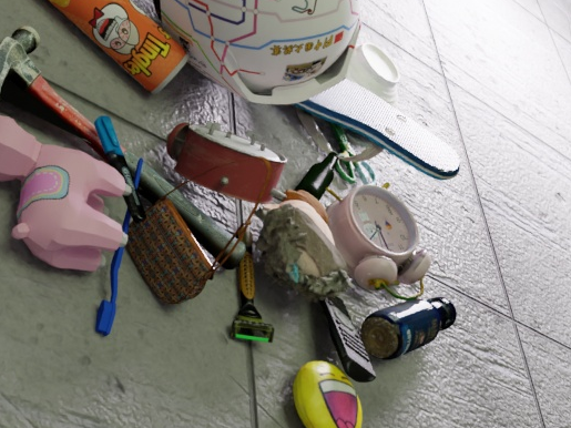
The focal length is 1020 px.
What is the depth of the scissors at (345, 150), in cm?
137.5
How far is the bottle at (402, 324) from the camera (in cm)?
118.5
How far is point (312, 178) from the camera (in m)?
1.25
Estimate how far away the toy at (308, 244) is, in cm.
111.1
